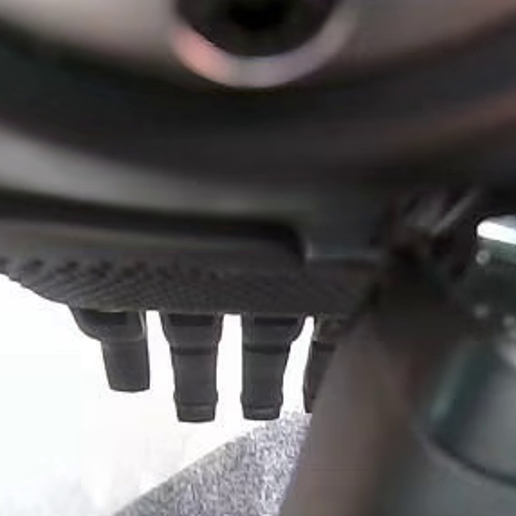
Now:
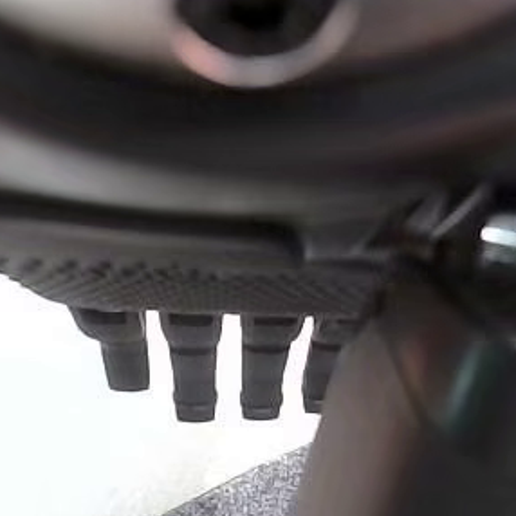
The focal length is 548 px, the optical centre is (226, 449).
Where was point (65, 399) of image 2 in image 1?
[18, 395]
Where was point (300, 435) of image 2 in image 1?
hidden
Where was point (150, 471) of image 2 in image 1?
[114, 460]
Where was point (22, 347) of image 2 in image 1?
out of view
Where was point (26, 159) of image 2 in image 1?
on the gripper
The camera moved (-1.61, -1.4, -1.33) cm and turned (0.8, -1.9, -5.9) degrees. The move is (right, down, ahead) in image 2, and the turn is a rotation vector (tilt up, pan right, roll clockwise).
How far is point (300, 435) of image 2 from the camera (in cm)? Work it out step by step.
Same point in image 1: hidden, so can't triangulate
Depth ≈ 58.2 cm
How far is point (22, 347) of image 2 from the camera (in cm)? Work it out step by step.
Same point in image 1: out of view, so can't triangulate
Depth ≈ 53.8 cm
